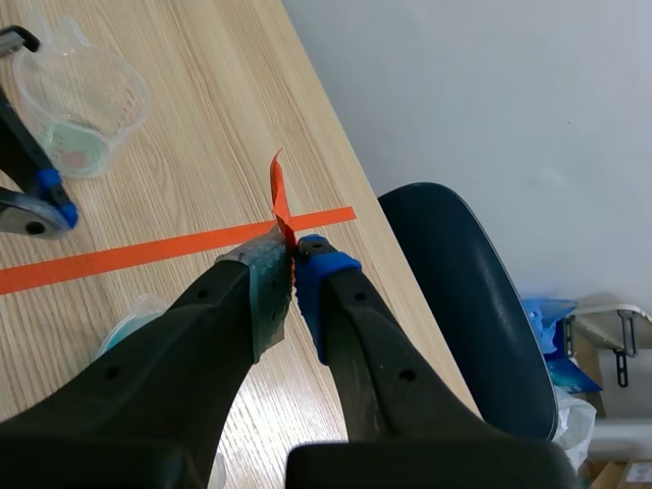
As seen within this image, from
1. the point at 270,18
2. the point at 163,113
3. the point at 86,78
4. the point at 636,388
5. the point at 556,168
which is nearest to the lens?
the point at 86,78

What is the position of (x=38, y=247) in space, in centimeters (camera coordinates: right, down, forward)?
(-23.9, 0.4, 32.0)

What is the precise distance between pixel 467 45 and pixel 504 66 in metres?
0.11

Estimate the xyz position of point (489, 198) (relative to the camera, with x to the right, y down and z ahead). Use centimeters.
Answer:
(50.7, -14.2, 128.3)

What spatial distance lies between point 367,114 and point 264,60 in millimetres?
534

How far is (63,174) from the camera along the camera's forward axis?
0.35 meters

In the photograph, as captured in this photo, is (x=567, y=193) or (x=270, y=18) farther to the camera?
(x=567, y=193)

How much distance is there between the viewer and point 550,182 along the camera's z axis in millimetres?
1197

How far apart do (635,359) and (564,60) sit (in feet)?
4.46

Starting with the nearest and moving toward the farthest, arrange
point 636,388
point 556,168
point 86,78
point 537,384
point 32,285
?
1. point 32,285
2. point 86,78
3. point 537,384
4. point 556,168
5. point 636,388

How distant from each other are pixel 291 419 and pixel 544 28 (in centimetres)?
91.6

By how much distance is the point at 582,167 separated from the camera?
113.4 cm

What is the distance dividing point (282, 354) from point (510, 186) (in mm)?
1055

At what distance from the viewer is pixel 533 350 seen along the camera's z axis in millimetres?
581

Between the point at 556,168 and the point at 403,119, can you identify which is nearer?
the point at 403,119

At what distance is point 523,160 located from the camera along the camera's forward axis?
3.735ft

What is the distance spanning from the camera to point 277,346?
0.41 m

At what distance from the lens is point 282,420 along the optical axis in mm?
384

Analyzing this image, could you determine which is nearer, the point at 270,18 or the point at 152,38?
the point at 152,38

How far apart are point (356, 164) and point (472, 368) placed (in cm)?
35.3

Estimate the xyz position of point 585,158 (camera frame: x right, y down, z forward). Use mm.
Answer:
(710, -235, 1105)

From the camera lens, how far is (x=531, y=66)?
91.0cm

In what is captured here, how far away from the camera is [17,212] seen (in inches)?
7.57
